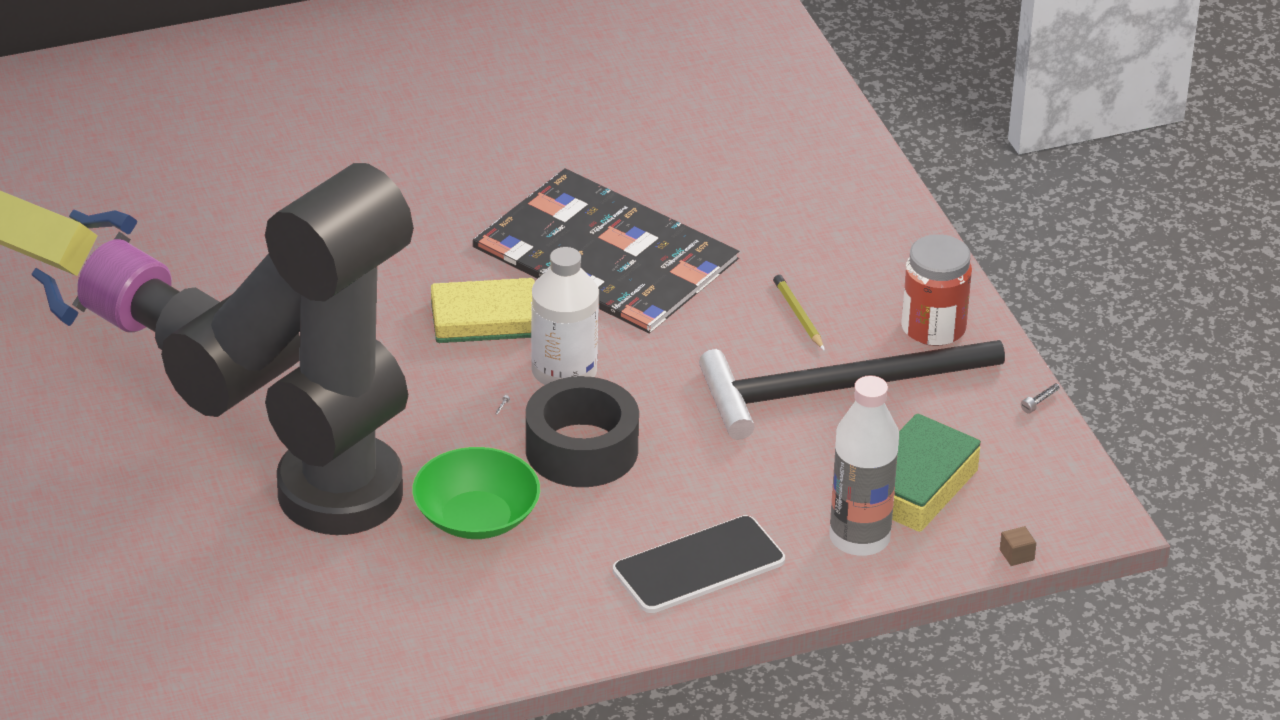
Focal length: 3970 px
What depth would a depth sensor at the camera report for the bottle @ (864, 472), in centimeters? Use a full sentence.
The bottle @ (864, 472) is at a depth of 372 cm.
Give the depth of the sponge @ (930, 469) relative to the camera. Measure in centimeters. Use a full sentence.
The sponge @ (930, 469) lies at roughly 383 cm from the camera.
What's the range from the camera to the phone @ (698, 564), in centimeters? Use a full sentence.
The phone @ (698, 564) lies at roughly 376 cm from the camera.
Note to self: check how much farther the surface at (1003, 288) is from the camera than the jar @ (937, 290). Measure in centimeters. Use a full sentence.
From the camera, the surface at (1003, 288) is more distant than the jar @ (937, 290) by 142 cm.
